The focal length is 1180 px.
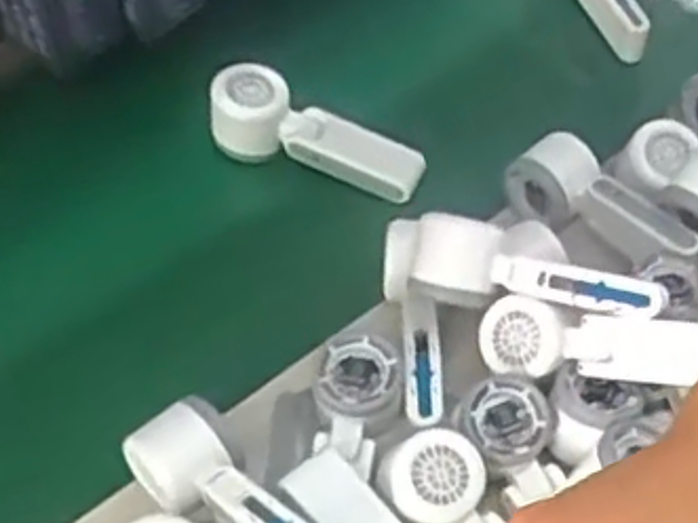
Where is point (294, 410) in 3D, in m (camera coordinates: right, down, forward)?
(-0.035, 0.099, 0.793)

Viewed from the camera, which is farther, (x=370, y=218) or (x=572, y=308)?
(x=370, y=218)

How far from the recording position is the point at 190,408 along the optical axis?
748 millimetres

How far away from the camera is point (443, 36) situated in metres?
1.118

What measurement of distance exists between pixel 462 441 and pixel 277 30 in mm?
499

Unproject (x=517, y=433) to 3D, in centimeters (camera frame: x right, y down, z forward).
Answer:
(10.5, 10.7, 72.4)

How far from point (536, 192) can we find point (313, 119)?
183 millimetres

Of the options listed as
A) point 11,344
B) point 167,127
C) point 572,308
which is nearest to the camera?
point 572,308

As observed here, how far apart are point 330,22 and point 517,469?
527mm

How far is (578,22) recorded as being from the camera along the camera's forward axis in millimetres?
1073

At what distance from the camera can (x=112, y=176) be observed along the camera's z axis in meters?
0.981

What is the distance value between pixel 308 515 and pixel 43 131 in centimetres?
44.5

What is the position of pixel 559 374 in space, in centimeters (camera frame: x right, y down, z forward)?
(13.4, 7.1, 73.8)

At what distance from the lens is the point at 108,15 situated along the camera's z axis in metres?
1.007

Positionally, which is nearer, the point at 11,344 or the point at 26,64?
the point at 11,344

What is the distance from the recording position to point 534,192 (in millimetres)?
883

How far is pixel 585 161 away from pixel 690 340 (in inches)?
7.37

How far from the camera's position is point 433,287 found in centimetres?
76.8

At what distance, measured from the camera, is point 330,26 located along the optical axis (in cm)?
110.3

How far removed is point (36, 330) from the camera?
0.892 m

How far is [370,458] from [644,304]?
19.5cm

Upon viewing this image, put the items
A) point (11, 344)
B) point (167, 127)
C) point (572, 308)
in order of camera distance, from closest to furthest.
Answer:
1. point (572, 308)
2. point (11, 344)
3. point (167, 127)
